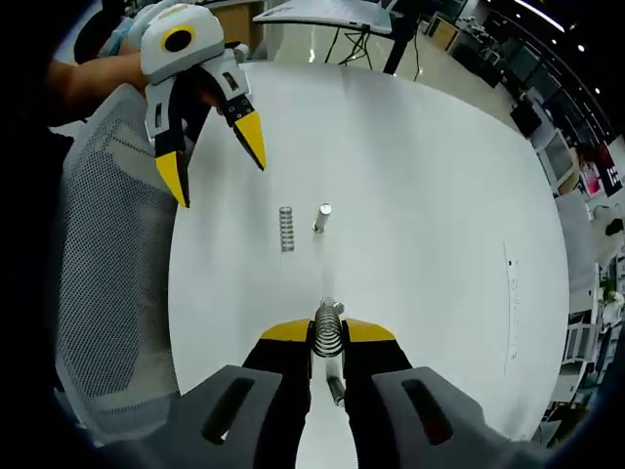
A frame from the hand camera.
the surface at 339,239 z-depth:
24.9 cm
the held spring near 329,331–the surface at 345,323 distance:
1.1 cm
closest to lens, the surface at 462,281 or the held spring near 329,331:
the held spring near 329,331
